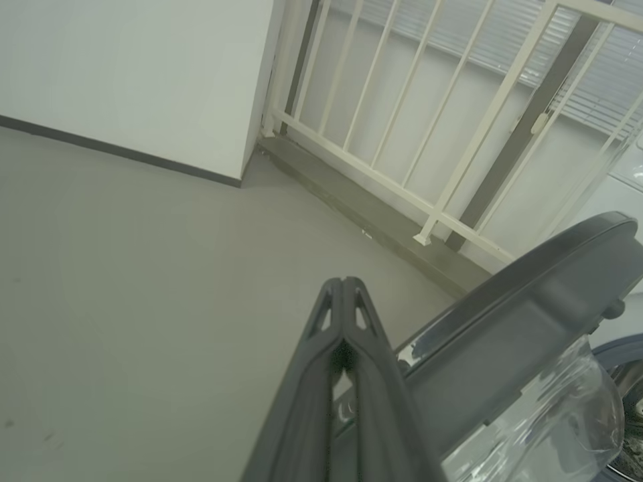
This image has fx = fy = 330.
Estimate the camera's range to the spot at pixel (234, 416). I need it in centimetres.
75.4
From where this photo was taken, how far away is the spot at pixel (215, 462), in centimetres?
66.3
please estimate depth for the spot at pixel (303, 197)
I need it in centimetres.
180.2
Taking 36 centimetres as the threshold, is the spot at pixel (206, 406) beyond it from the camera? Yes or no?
Yes.
